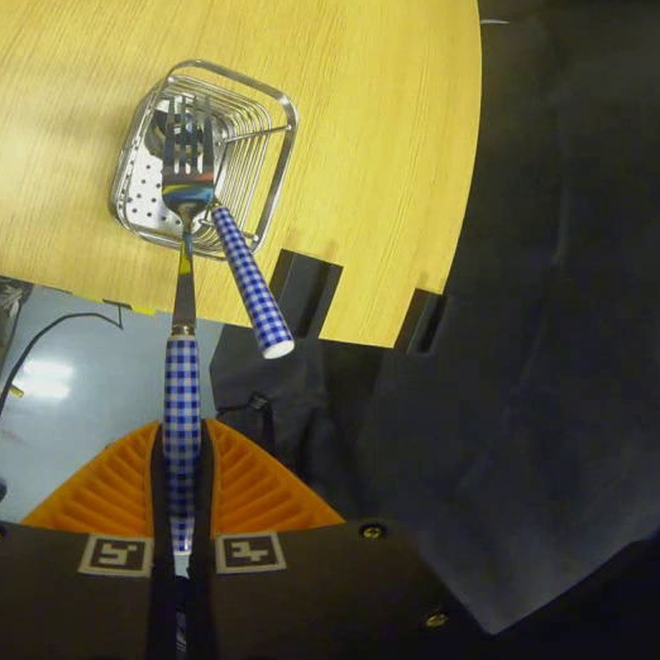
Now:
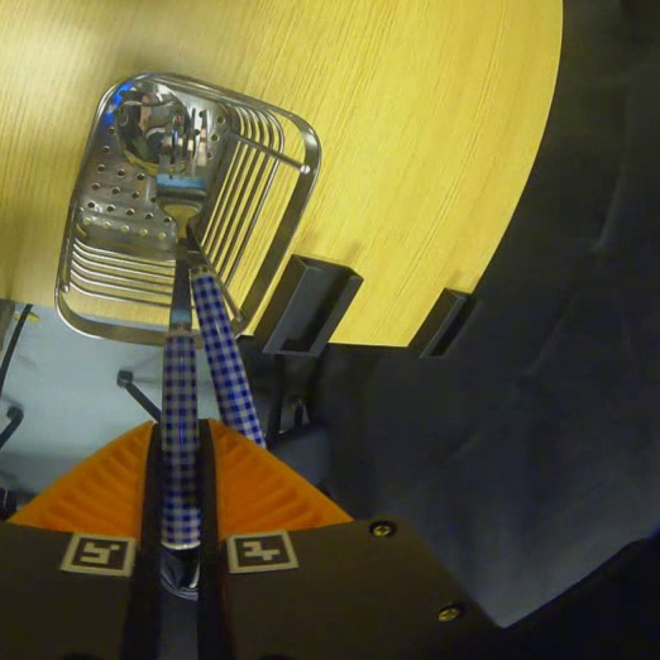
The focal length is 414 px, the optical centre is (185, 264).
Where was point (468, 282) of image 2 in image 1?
[436, 283]
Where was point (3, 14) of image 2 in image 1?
[62, 48]
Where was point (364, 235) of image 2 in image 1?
[338, 235]
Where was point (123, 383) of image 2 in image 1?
hidden
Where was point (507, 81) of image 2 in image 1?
[437, 107]
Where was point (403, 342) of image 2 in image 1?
[389, 341]
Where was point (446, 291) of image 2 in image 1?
[418, 291]
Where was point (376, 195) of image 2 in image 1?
[342, 199]
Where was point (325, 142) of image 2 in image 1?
[298, 156]
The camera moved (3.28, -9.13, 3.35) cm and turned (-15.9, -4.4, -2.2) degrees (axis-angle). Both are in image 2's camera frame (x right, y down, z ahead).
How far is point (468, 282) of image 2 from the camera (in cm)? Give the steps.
In image 1: (436, 283)
Lens distortion: too large to triangulate
Estimated depth: about 32.9 cm
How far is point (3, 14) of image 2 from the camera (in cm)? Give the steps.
In image 1: (62, 48)
Lens distortion: too large to triangulate
Estimated depth: about 16.3 cm
